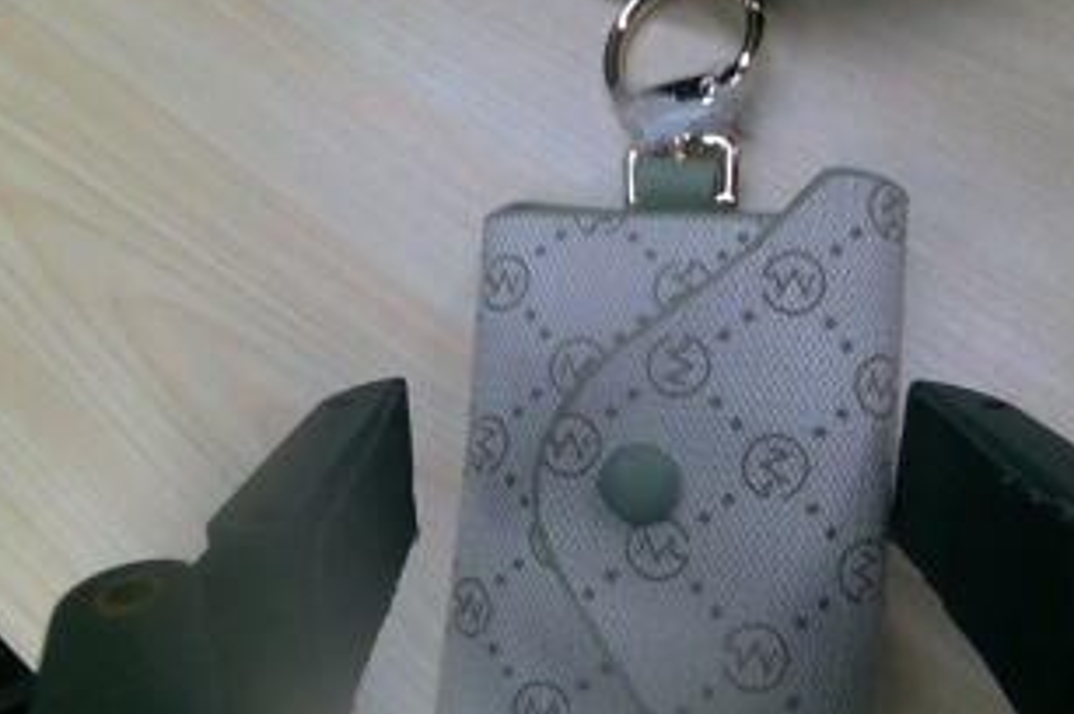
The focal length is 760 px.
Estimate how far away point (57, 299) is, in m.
0.160
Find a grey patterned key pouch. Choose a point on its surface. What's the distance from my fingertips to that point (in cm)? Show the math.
Where the fingertips would meet: at (646, 425), depth: about 11.2 cm
Grey patterned key pouch: at (666, 593), depth: about 9.9 cm
Forward = object depth - fingertip depth = 9.9 - 11.2 = -1.3 cm
Right of the fingertips: about 0.2 cm
Down from the fingertips: about 2.1 cm
Total distance = sqrt(forward^2 + right^2 + down^2) = sqrt((-1.3)^2 + 0.2^2 + 2.1^2) = 2.5 cm
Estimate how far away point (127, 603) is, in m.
0.063
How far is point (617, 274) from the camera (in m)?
0.110
